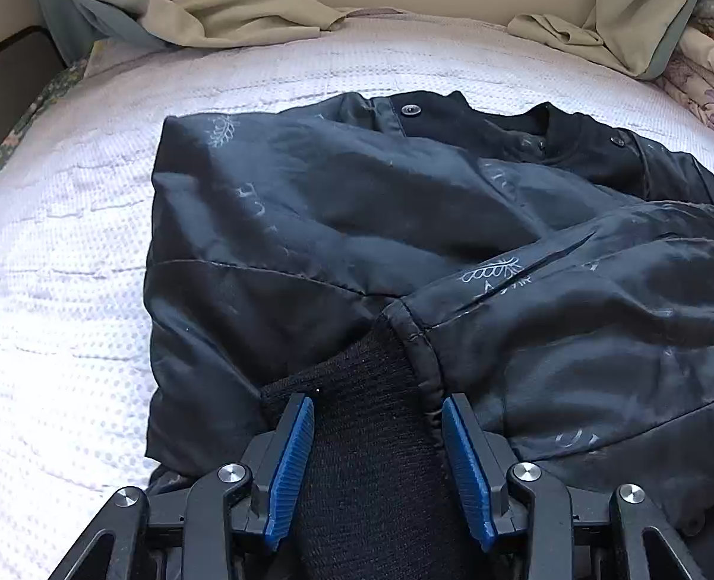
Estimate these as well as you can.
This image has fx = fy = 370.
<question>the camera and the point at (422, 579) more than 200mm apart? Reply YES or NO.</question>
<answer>NO</answer>
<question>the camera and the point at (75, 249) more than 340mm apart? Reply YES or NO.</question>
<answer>NO</answer>
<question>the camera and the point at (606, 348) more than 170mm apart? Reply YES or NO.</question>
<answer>NO</answer>
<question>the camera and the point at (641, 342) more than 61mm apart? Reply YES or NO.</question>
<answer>YES</answer>
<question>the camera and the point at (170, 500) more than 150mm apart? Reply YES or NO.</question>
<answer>NO</answer>
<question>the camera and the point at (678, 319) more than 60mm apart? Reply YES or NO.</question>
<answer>YES</answer>
